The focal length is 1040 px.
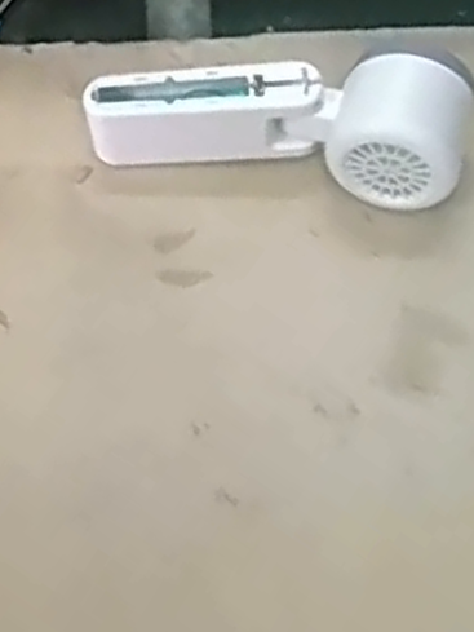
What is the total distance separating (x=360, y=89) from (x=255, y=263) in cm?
8.8

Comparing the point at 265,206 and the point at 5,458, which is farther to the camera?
the point at 265,206

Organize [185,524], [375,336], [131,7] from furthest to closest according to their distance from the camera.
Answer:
1. [131,7]
2. [375,336]
3. [185,524]

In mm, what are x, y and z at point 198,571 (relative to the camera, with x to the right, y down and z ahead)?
(-14, 91, 383)

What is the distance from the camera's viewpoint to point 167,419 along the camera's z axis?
412 millimetres

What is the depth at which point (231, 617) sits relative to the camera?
1.236 feet

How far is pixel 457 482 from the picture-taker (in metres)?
0.408

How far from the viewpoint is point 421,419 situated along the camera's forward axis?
420mm

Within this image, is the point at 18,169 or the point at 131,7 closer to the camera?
the point at 18,169

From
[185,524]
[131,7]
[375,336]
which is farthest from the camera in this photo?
[131,7]

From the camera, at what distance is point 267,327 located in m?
0.437

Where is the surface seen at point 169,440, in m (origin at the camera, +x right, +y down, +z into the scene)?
(-0.026, 0.047, 0.409)

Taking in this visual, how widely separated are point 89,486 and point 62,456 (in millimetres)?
16

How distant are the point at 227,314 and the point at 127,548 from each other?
0.106 m

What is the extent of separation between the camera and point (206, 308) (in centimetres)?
43.9

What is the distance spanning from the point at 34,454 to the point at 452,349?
17.4 centimetres

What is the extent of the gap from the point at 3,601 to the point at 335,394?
0.484 ft

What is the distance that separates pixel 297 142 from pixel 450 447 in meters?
0.150

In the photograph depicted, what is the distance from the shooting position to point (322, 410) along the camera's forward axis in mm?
420

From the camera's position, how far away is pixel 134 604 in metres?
0.377

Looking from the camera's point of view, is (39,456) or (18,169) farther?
(18,169)

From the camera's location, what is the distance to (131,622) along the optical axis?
14.71 inches

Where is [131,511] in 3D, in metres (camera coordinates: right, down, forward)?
(-0.039, 0.072, 0.393)
